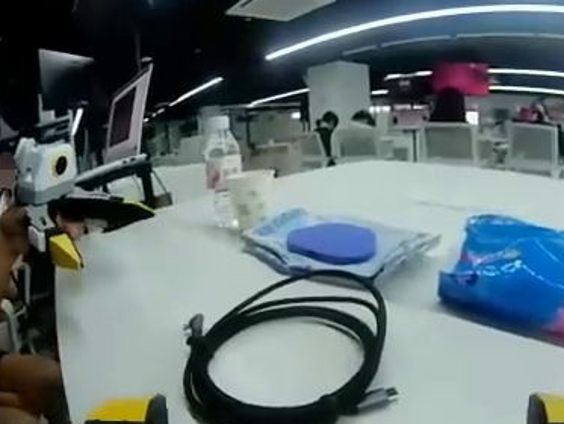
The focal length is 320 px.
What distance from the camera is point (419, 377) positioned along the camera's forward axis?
0.498ft

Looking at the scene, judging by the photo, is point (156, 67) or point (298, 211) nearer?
point (298, 211)

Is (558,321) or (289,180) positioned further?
(289,180)

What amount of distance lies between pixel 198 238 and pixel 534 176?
3.126 ft

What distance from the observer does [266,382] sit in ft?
0.557

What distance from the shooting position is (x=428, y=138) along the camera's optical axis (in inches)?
90.84

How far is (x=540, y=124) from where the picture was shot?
1939 millimetres

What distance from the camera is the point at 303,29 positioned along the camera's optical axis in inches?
160.00

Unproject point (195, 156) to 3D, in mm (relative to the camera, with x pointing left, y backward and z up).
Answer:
(777, -2775, 501)

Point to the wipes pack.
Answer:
(336,244)

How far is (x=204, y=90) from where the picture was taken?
512.5 centimetres

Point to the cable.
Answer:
(266,418)

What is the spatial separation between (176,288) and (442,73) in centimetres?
327.1

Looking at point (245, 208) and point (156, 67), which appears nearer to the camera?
point (245, 208)

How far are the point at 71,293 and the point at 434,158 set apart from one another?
2.529 m

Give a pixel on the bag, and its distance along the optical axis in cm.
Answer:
(528, 279), 16.6 cm

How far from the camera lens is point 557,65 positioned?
3.071 meters

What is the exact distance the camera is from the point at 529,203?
47.2 centimetres

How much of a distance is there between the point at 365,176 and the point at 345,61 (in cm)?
456.0

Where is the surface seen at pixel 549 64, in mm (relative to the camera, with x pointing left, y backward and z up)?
(-3709, -3133, 2419)
